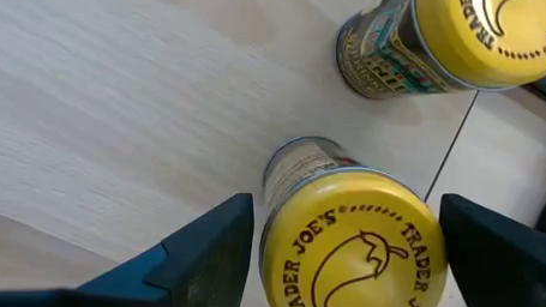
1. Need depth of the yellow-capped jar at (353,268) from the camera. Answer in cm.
9
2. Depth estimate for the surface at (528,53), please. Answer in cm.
10
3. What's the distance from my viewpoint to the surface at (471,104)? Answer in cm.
24
